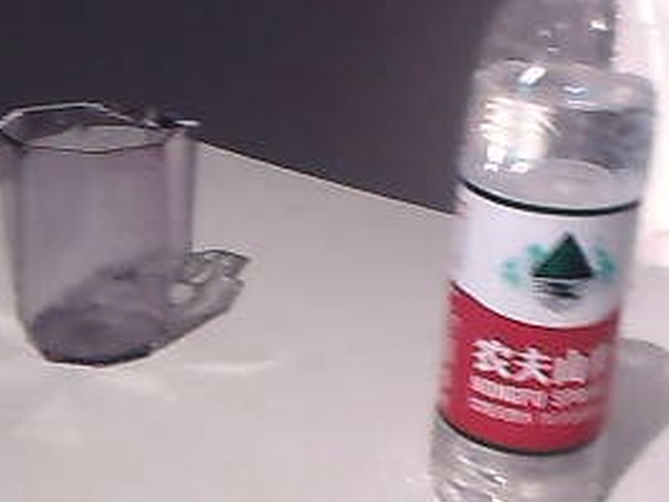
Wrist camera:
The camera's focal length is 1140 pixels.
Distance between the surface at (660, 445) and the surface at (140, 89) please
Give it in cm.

About 130.6 cm.

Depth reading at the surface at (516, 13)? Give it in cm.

About 37.0 cm.

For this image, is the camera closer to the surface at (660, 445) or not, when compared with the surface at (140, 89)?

Yes.

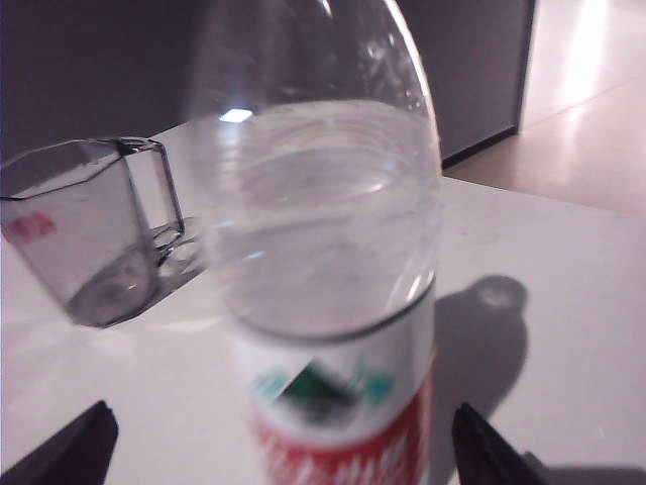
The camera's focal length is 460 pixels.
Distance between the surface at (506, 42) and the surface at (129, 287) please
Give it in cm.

About 212.1 cm.

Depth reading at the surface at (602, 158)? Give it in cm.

About 219.1 cm.

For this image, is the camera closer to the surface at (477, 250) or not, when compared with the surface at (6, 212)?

No.

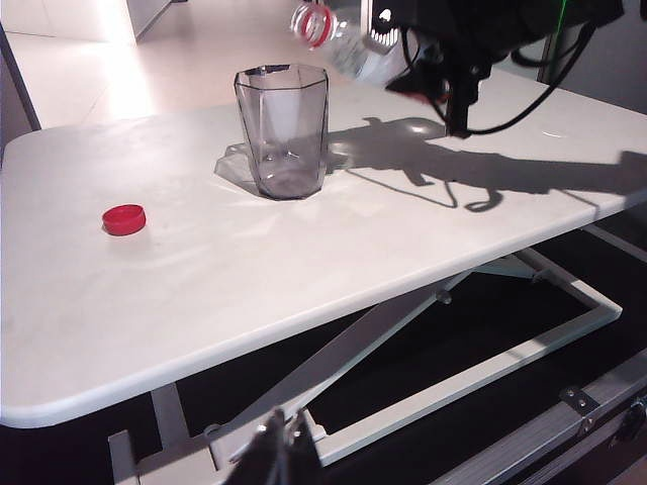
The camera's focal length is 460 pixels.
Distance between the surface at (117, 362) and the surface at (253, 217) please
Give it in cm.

About 17.1 cm.

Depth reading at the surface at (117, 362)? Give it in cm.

About 27.0 cm.

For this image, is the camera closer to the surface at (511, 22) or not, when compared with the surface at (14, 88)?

Yes.

